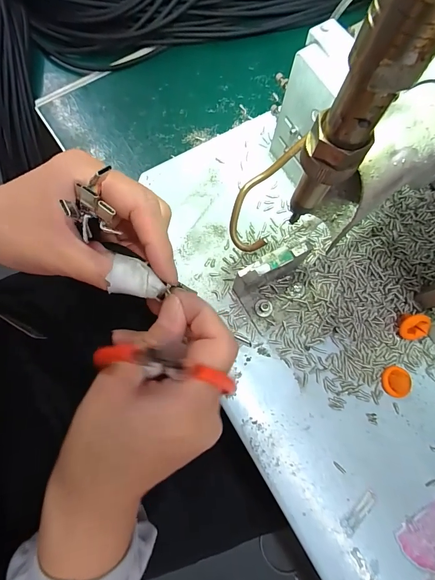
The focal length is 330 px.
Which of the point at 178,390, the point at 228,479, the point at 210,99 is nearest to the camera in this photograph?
the point at 178,390

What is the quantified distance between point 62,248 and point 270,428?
6.49 inches

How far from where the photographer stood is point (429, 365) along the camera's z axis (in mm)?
227

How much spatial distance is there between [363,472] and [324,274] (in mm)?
132

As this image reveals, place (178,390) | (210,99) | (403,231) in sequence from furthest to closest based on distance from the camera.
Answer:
(210,99)
(403,231)
(178,390)

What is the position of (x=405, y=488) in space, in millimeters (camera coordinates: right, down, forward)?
(119, 126, 207)

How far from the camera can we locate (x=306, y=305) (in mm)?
231

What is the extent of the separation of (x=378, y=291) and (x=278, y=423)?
0.117 metres

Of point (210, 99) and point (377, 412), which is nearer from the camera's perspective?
point (377, 412)

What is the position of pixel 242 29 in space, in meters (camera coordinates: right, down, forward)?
(0.023, -0.243, 0.305)

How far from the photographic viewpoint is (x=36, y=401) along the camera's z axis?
0.299 metres

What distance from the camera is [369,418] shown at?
0.711 ft

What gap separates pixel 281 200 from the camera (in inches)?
9.99

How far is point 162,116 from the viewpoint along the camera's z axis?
0.285m

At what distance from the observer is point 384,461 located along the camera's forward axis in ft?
0.692

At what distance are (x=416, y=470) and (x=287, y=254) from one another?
0.533ft

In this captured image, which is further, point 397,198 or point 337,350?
point 397,198

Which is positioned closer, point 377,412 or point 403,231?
point 377,412

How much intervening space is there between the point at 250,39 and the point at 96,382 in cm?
33.1

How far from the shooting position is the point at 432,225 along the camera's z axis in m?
0.250

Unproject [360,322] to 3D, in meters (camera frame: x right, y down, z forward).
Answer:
(0.101, 0.023, 0.231)

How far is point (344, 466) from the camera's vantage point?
209 millimetres

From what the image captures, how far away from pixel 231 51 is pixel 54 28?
16.1cm
